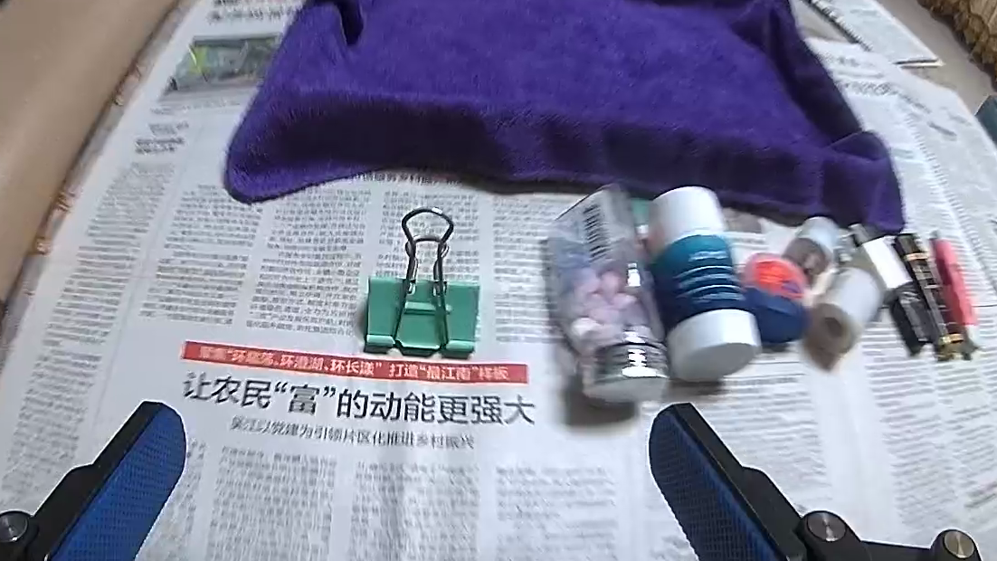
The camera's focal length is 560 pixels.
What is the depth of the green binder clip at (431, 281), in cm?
20.7
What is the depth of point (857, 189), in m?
0.232
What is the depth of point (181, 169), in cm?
26.2
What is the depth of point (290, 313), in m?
0.214
